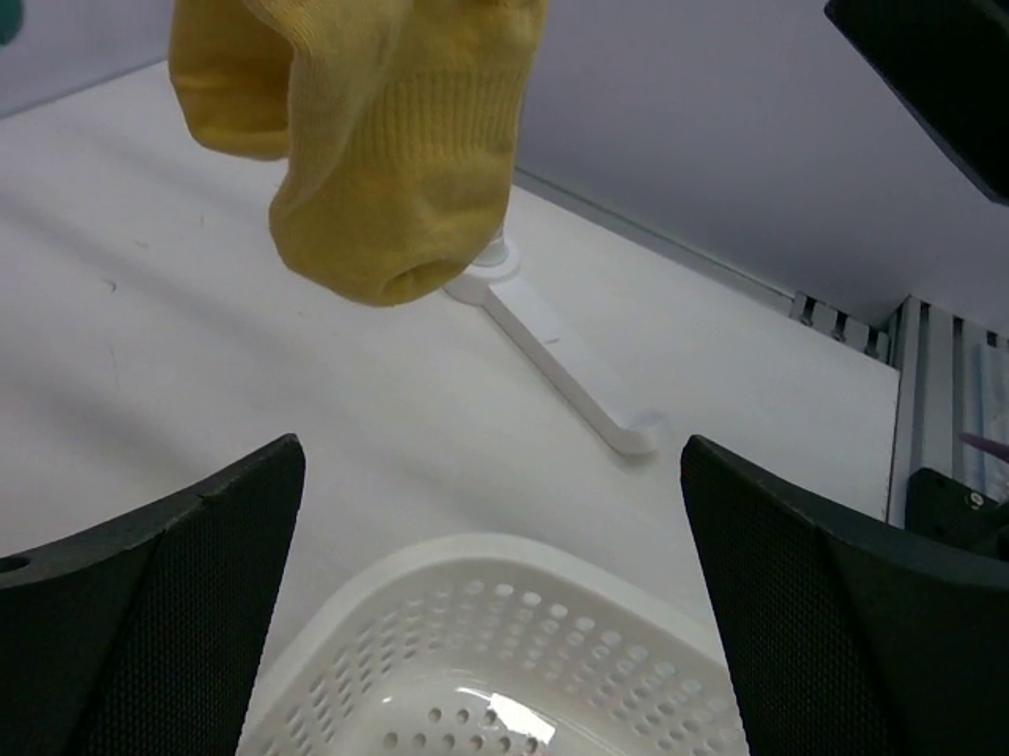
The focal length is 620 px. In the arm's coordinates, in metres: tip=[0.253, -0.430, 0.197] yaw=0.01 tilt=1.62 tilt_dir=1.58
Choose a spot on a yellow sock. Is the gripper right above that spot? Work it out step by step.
Yellow sock: pixel (379, 142)
Going straight down, the gripper lands at: (432, 678)
Error right in the image ≈ -0.034 m
Error up in the image ≈ 0.053 m
Image right, in the arm's axes = (cos(yaw), sin(yaw)) = (cos(0.01), sin(0.01)) = (1.000, 0.010)
Image up, in the arm's axes = (-sin(yaw), cos(yaw)) = (-0.010, 1.000)
Move = error right × image right + error up × image up = -0.034 × (1.000, 0.010) + 0.053 × (-0.010, 1.000) = (-0.035, 0.053) m
New position = tip + move = (0.253, -0.430) + (-0.035, 0.053) = (0.218, -0.377) m
Distance to move = √((-0.035)² + 0.053²) = 0.064 m
Lined up (within 0.02 m)? 0.064 ≥ 0.02, so no
